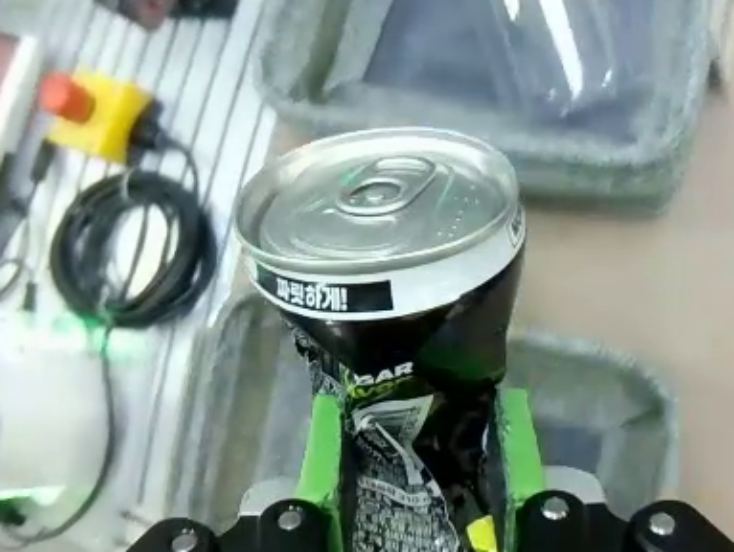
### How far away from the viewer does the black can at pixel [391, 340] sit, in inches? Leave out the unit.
4.8

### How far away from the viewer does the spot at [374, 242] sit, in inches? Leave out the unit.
4.7

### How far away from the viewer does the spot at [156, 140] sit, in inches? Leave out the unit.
24.6

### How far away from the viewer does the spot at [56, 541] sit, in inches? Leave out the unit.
24.2

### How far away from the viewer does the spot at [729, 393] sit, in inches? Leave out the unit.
13.2

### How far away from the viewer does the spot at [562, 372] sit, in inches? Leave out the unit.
13.4

